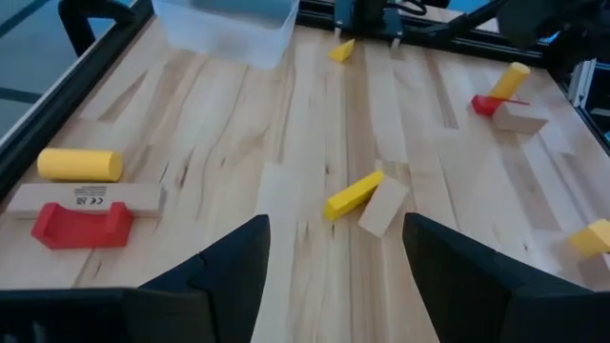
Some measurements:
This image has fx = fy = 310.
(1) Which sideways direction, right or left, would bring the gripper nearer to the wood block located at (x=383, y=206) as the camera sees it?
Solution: Right
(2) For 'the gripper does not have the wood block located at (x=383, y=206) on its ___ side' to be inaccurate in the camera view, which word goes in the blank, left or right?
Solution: Right
